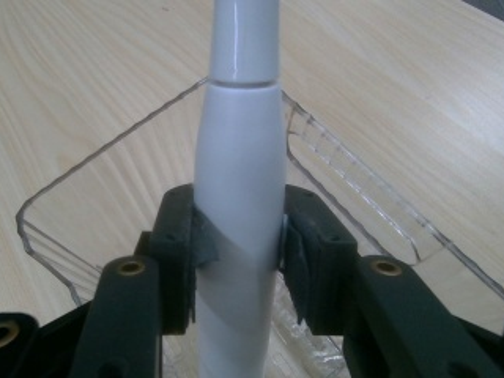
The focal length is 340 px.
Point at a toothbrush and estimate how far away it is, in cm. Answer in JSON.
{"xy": [240, 166], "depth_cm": 8.3}
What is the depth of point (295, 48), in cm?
28.6
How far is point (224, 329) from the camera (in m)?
0.101
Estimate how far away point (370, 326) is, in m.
0.060
